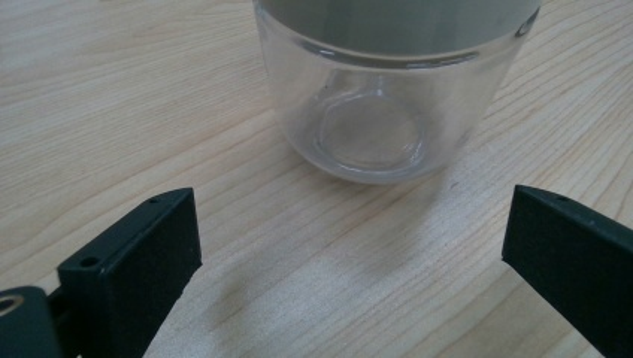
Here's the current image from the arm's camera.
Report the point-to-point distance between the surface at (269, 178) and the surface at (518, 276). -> Approx. 11 centimeters.
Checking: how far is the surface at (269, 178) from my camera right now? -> Approx. 15 centimeters.
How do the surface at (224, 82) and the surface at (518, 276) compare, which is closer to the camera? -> The surface at (518, 276).
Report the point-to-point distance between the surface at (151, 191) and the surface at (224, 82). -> Approx. 7 centimeters.
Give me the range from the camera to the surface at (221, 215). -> Approx. 14 centimeters.
